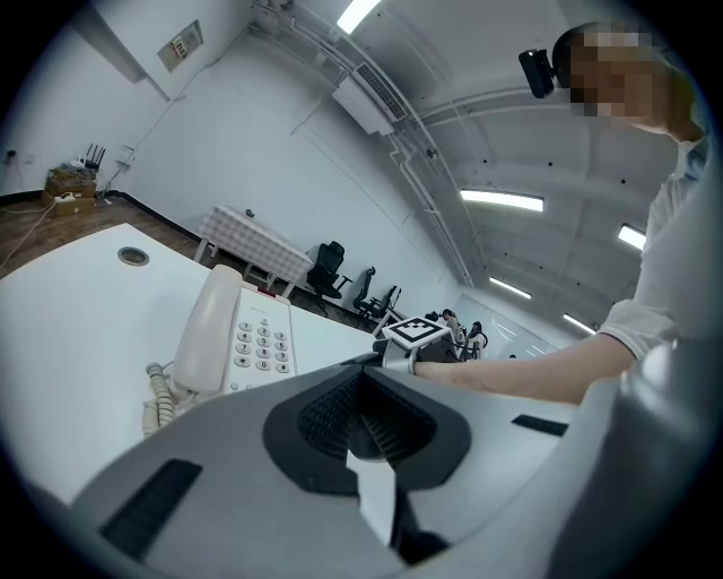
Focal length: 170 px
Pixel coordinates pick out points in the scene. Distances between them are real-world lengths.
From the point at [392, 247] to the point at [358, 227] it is 91.1 centimetres.
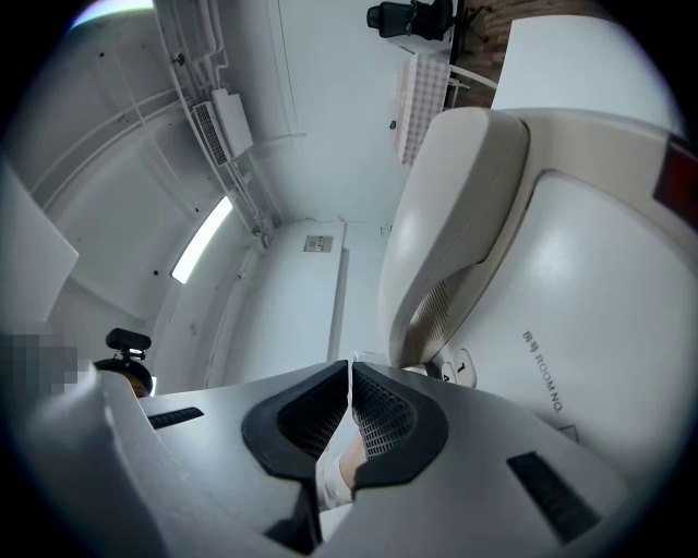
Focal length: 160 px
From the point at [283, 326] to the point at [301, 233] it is 192.1 centimetres.
